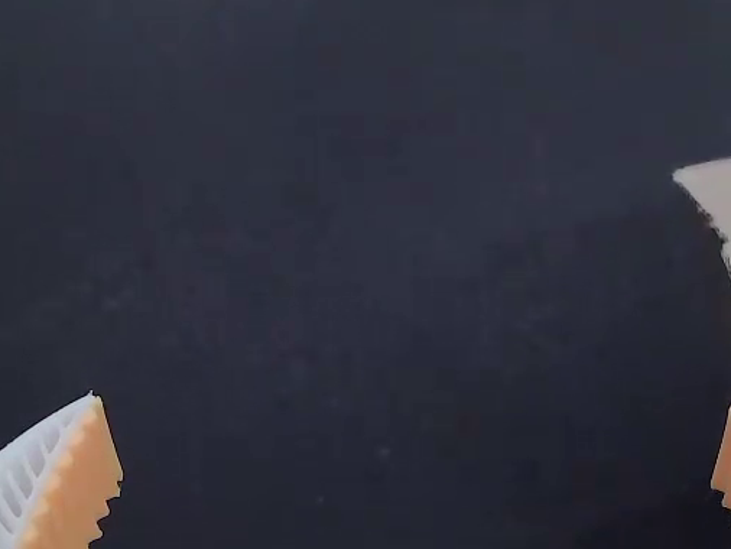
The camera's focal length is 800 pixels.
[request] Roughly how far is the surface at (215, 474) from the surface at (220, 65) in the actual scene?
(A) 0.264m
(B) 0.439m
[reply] (A) 0.264m
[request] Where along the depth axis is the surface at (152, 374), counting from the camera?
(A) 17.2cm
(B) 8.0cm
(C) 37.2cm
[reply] (C) 37.2cm
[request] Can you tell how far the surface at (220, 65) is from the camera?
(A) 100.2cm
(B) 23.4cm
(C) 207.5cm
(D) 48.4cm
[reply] (D) 48.4cm
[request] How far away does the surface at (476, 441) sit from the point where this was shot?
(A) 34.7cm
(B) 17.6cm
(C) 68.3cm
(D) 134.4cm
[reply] (A) 34.7cm
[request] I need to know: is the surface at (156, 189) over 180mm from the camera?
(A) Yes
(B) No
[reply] (A) Yes
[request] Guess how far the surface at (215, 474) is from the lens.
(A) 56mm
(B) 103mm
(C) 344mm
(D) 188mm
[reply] (C) 344mm
